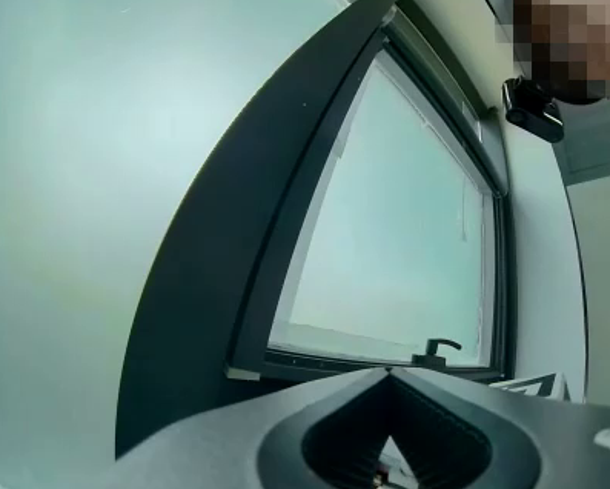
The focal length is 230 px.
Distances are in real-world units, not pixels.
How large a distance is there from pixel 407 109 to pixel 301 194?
0.558 metres

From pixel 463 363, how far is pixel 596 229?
2.383 ft

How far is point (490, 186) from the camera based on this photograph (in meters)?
0.740

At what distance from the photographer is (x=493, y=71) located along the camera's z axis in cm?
82.2

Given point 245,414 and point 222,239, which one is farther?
point 222,239

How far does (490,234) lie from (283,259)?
895 millimetres

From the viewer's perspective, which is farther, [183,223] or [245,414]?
[183,223]

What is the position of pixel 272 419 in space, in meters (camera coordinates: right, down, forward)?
(-0.014, 0.056, 0.067)

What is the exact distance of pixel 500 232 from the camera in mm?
706

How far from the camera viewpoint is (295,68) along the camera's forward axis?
0.269 m

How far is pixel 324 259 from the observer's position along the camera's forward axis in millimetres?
385

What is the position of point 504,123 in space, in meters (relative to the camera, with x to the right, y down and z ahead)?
(1.073, -0.734, 0.920)

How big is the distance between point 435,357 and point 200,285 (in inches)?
18.91

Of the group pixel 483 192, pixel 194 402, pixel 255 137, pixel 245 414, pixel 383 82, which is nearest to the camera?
pixel 245 414

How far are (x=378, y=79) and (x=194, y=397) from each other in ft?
2.432

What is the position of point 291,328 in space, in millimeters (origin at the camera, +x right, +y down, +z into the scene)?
(-24, 121, 337)

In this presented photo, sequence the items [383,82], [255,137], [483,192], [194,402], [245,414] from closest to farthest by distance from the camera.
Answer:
[245,414]
[194,402]
[255,137]
[383,82]
[483,192]

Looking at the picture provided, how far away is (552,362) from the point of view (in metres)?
0.420

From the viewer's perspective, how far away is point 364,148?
47.7 centimetres

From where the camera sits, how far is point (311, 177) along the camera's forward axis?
293 mm

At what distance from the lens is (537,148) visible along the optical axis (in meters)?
0.718

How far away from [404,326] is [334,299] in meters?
0.196

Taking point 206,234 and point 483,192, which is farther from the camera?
point 483,192
